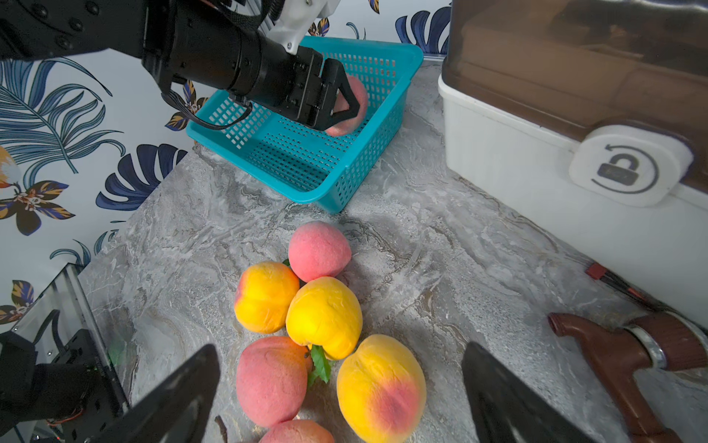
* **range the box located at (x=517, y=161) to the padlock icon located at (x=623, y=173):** 3.2 inches
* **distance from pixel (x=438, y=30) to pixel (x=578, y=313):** 18.7 inches
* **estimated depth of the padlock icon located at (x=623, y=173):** 6.2 inches
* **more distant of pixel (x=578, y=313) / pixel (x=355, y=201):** pixel (x=355, y=201)
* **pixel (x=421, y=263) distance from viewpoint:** 12.2 inches
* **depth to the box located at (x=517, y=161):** 9.2 inches
